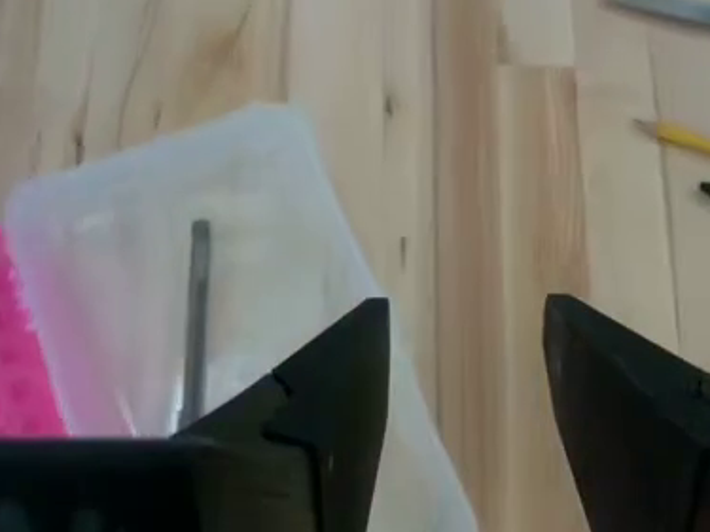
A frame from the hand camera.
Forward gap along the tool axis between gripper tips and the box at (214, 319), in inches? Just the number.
6.0

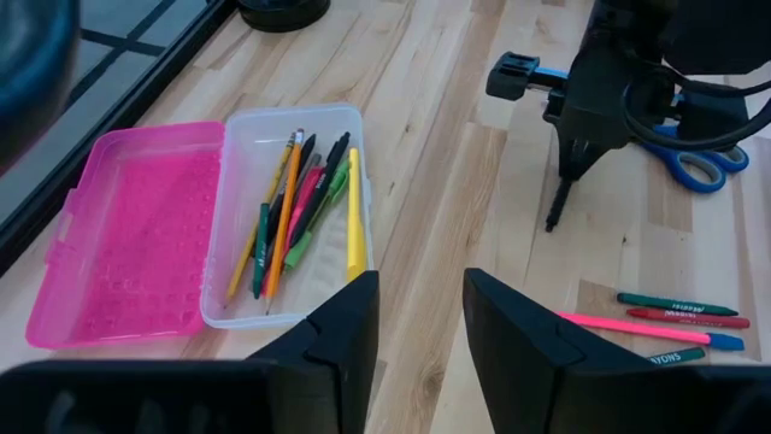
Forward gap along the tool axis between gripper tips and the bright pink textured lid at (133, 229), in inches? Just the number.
9.5

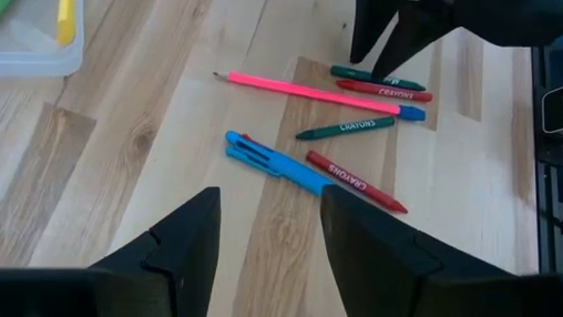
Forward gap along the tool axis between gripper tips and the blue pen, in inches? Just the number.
5.8

